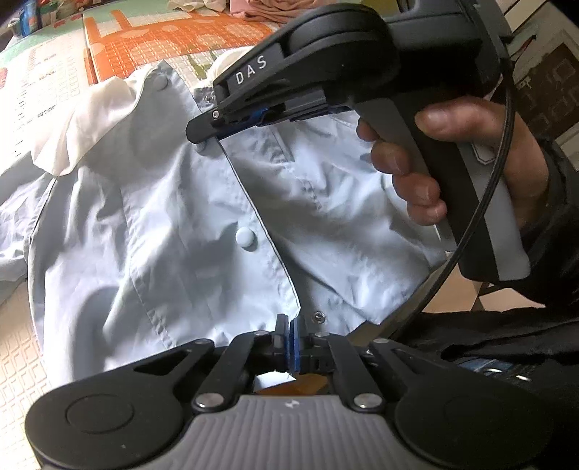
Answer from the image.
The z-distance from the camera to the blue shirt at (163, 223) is one hundred sixty-six millimetres.
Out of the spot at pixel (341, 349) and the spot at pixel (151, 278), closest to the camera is the spot at pixel (341, 349).
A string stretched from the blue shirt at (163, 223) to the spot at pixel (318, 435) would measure one hundred sixty-one millimetres.
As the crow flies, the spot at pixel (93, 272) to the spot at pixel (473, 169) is two hundred thirty-nine millimetres.
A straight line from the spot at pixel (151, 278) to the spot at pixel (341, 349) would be one hundred twenty-nine millimetres long.
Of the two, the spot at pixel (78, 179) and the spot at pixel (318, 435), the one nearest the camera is the spot at pixel (318, 435).
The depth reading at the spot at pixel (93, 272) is one hundred fifty-three millimetres.
